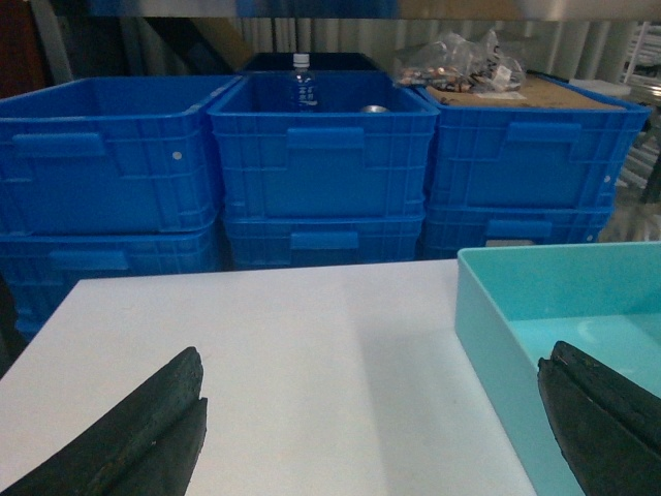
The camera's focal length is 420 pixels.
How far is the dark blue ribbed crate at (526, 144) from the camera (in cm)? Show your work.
Real size: about 30.6 cm
Edge pixels: (434, 144), (630, 146)
Size in pixels = sqrt((630 - 434)^2 + (146 - 144)^2) = 196 px
Depth = focal length * real size / size in pixels = 420 * 30.6 / 196 = 65.6 cm
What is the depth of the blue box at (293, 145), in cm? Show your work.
Real size: about 29.2 cm
Edge pixels: (219, 147), (428, 143)
Size in pixels = sqrt((428 - 219)^2 + (147 - 143)^2) = 209 px
Depth = focal length * real size / size in pixels = 420 * 29.2 / 209 = 58.7 cm
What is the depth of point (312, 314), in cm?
51.9
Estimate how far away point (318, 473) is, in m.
0.337
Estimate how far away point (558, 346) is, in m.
0.098
